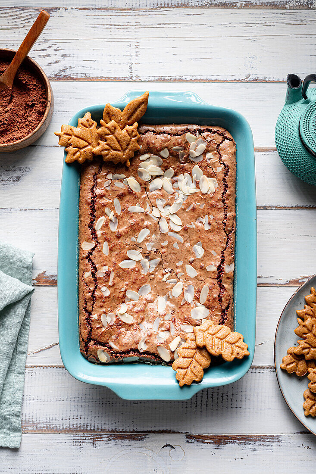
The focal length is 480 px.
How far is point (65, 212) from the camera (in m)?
0.55
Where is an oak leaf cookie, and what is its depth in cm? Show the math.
Position in the image: (220, 341)
Opposite edges: (193, 328), (248, 354)
Apparent size = sqrt((248 - 193)^2 + (354 - 328)^2) = 61 px
Real size ≈ 6.9 cm
Distance = focal length * real size / apparent size = 480 * 6.9 / 61 = 54.3 cm
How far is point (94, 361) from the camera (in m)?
0.56
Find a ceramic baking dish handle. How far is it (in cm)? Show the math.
Position in the image: (165, 98)
Opposite edges: (117, 100), (206, 102)
Apparent size = sqrt((206 - 117)^2 + (102 - 100)^2) = 89 px
Real size ≈ 10.3 cm
Distance = focal length * real size / apparent size = 480 * 10.3 / 89 = 55.6 cm
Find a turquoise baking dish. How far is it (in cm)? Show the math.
Position in the image: (245, 259)
Opposite edges: (131, 398), (195, 95)
Apparent size = sqrt((195 - 131)^2 + (398 - 95)^2) = 310 px
Real size ≈ 36.0 cm
Distance = focal length * real size / apparent size = 480 * 36.0 / 310 = 55.7 cm
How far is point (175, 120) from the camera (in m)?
0.57
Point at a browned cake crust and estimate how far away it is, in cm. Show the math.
Position in the image: (156, 244)
Opposite edges: (120, 360), (192, 125)
Apparent size = sqrt((192 - 120)^2 + (360 - 125)^2) = 246 px
Real size ≈ 29.2 cm
Distance = focal length * real size / apparent size = 480 * 29.2 / 246 = 57.0 cm
